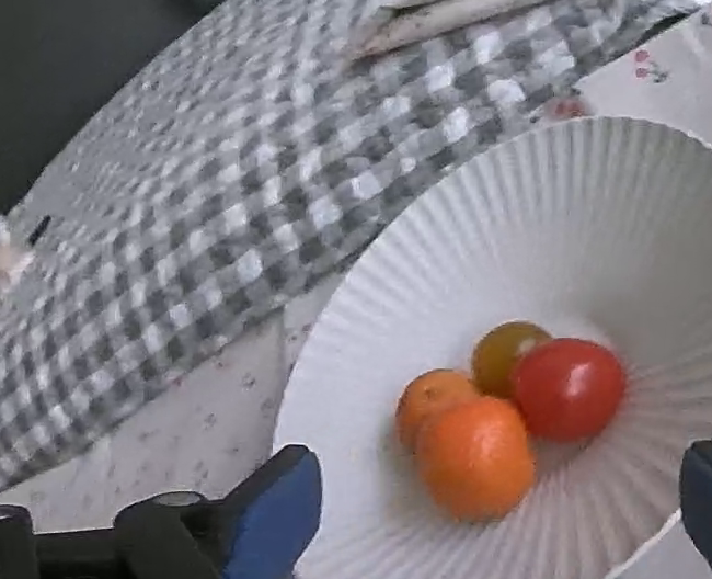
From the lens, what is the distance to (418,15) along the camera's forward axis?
0.443m

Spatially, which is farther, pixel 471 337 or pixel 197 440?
pixel 197 440

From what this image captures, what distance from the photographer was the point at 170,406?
526 millimetres

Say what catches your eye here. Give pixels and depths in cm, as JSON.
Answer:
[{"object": "bowl", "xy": [611, 218], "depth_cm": 30.5}, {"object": "red tomato", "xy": [570, 388], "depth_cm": 26.3}, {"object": "yellowish tomato", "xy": [507, 355], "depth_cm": 29.9}, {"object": "large orange", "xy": [477, 456], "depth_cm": 25.8}]

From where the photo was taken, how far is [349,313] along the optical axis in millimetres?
374

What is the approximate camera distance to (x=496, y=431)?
259 millimetres

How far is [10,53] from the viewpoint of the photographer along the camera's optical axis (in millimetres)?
1031

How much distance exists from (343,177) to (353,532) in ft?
0.725

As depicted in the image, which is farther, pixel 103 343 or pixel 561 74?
pixel 103 343

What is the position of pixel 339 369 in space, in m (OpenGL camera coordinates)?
(-0.008, -0.035, -0.362)

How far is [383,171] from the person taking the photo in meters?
0.442

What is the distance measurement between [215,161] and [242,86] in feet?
0.311

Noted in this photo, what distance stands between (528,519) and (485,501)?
16 mm

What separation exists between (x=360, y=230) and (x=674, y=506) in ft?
0.905

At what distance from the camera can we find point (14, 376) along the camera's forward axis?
0.623 meters

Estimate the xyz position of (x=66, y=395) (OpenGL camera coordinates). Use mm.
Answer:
(-219, -79, -584)

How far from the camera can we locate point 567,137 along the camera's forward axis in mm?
327

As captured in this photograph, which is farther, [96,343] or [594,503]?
[96,343]
